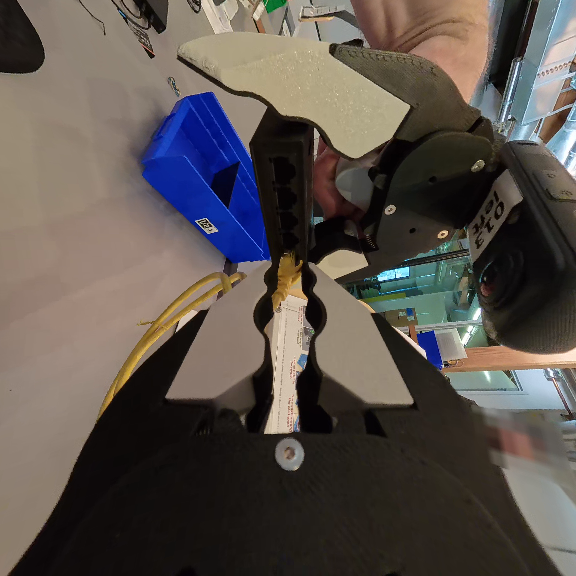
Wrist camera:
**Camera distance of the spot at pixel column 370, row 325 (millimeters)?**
Approx. 89 mm

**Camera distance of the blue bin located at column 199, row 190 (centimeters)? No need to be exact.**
Approx. 41 cm

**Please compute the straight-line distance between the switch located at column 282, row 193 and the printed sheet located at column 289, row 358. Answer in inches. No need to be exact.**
Approx. 12 in

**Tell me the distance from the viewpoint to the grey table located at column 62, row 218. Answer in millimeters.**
Approx. 292 mm

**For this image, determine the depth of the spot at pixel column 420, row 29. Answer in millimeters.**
Approx. 151 mm

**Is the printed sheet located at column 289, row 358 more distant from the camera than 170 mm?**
Yes

